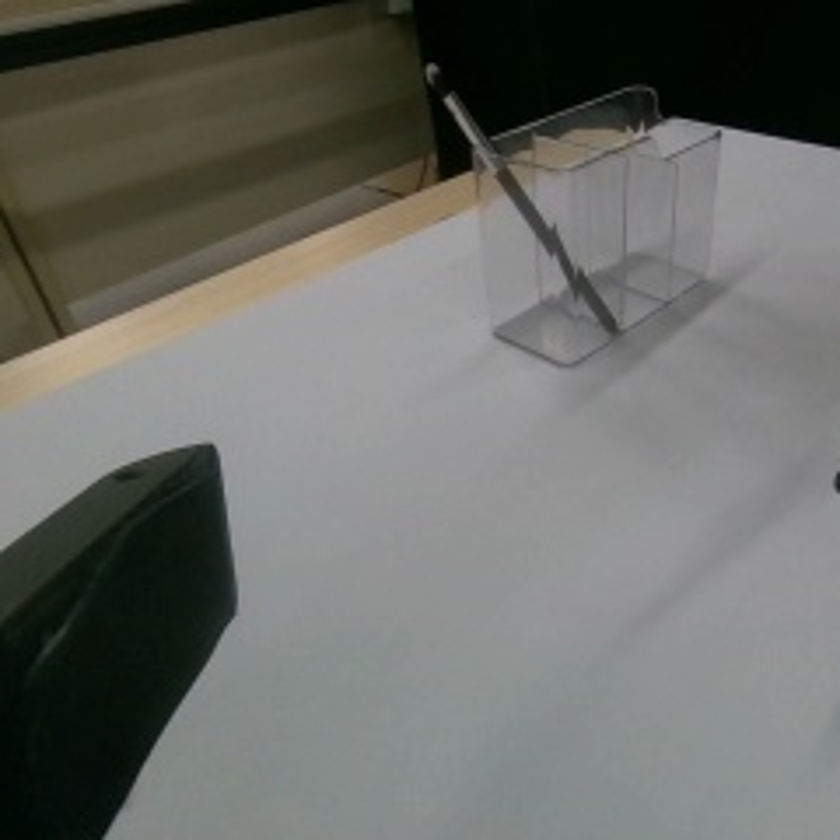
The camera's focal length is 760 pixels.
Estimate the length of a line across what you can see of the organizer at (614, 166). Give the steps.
True size ≈ 13.2 cm
Edge pixels: (598, 99), (598, 348)
Apparent size = 348 − 99 = 249 px
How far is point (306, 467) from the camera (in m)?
0.329
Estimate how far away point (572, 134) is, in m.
0.386
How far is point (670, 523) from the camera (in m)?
0.291
